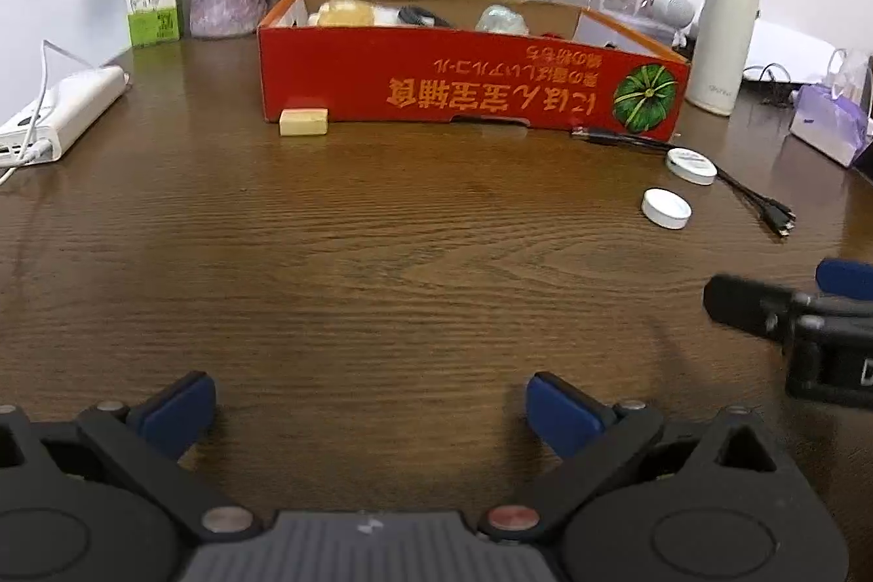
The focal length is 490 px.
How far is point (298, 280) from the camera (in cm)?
20.1
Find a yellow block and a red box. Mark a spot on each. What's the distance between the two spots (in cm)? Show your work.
Yellow block: at (303, 122), depth ≈ 30.8 cm
Red box: at (467, 85), depth ≈ 31.3 cm
Difference in the image plane ≈ 11.3 cm
Depth difference = 31.3 − 30.8 = 0.5 cm
Distance = √(difference in the image plane² + depth difference²) = √(11.3² + 0.5²) = 11.3 cm
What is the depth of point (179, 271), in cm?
20.5
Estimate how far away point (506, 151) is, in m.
0.301
